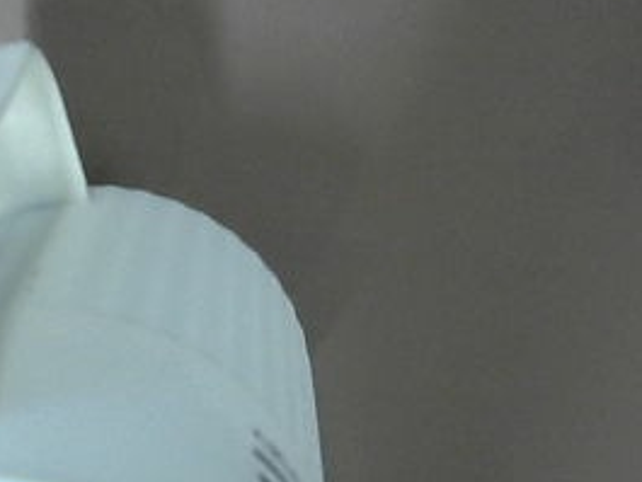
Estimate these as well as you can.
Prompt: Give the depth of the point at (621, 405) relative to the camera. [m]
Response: 0.263

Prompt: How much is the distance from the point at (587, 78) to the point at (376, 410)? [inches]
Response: 3.4

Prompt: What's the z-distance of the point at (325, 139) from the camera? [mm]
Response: 239

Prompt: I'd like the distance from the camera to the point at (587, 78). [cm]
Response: 23.7

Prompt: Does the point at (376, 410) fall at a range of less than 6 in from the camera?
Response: No.

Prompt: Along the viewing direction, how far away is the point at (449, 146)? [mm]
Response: 241

